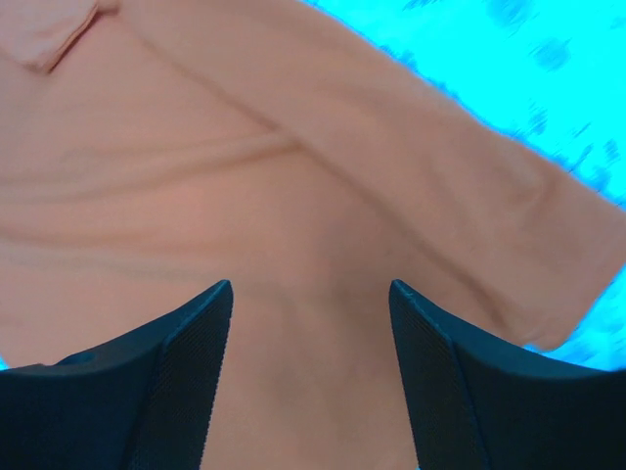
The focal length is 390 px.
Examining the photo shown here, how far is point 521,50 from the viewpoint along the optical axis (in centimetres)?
23.1

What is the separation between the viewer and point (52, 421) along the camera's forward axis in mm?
53

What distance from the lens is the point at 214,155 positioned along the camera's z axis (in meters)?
0.265

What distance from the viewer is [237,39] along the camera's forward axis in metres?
0.270

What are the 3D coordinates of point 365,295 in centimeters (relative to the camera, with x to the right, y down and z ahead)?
(3.2, 3.4, 23.5)

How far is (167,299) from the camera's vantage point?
0.261 m

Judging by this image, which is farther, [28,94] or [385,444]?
[28,94]

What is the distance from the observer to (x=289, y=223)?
0.818ft

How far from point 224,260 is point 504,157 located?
186 mm

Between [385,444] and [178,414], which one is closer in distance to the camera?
[178,414]

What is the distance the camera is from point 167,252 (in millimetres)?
265

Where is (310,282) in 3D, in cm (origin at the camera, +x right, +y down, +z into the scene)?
(-0.2, 2.7, 24.3)

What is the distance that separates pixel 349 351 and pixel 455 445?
155mm

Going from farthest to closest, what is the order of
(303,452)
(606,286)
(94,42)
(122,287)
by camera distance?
(94,42) → (122,287) → (303,452) → (606,286)

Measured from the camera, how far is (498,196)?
225 mm

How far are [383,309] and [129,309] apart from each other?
17.4 centimetres

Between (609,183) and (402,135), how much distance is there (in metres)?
0.119

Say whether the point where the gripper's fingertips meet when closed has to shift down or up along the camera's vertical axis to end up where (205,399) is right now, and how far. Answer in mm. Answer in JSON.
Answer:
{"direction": "down", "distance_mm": 29}

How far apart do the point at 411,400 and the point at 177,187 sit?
0.703 ft

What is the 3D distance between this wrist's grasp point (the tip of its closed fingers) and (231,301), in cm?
3.1

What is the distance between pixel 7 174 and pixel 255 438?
0.277 metres

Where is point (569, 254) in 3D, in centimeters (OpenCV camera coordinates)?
(14.4, 0.8, 21.4)

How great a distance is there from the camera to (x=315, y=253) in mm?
244

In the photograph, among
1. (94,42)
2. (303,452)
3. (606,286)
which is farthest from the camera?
(94,42)

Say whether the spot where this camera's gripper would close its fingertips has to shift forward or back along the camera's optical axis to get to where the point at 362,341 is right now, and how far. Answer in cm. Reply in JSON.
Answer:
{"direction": "forward", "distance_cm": 8.4}

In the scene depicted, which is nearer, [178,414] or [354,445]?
[178,414]

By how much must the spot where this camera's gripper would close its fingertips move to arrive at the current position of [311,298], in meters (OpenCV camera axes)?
(0.000, 0.018, 0.092)
